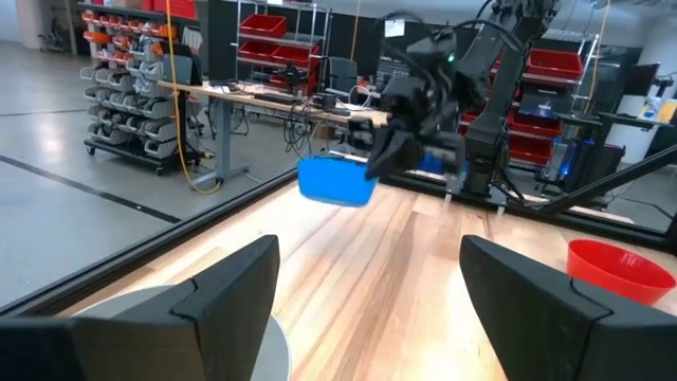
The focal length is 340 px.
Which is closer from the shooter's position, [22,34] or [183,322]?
[183,322]

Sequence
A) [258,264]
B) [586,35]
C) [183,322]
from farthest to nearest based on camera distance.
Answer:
1. [586,35]
2. [258,264]
3. [183,322]

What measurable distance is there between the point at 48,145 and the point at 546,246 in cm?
398.9

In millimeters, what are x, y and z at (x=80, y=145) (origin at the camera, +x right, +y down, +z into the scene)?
(-2489, -459, 3237)

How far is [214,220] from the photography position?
0.495 meters

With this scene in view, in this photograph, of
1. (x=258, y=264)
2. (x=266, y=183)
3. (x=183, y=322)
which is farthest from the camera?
(x=266, y=183)

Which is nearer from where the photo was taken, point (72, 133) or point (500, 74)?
point (500, 74)

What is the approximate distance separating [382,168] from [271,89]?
9.058ft

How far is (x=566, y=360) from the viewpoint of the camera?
64mm

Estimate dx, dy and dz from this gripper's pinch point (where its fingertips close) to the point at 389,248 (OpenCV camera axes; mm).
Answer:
(61, 61, 392)

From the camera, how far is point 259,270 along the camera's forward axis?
0.289 ft

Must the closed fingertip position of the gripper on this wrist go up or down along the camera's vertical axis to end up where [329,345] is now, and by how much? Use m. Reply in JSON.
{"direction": "down", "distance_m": 0.119}

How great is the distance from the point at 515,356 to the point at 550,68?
5.567 m

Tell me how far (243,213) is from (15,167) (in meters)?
3.143

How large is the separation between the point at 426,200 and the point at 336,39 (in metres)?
4.536

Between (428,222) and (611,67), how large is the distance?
4.969m

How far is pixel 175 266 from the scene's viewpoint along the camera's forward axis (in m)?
0.379

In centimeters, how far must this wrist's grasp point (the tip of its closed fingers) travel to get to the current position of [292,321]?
25.2

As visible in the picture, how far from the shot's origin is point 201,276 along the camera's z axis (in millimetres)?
76

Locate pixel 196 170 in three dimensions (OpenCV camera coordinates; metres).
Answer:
(-1.344, -0.209, 3.161)

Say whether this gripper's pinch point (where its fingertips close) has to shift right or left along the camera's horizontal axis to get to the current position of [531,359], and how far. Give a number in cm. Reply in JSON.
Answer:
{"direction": "right", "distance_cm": 3.1}

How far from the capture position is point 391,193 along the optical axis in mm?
732

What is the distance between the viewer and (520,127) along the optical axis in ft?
16.027

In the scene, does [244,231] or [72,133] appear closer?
[244,231]

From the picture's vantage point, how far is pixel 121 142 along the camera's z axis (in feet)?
10.134

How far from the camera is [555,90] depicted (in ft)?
15.244

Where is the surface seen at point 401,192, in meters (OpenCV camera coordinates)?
(0.131, -0.003, 0.749)
